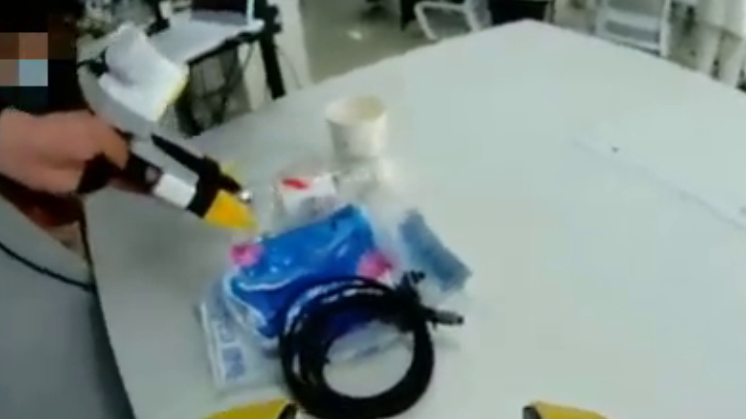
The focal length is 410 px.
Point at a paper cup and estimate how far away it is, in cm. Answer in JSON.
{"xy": [352, 138], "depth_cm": 40.7}
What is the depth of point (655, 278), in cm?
31.2
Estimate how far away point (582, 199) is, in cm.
40.5
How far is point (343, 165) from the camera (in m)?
0.44
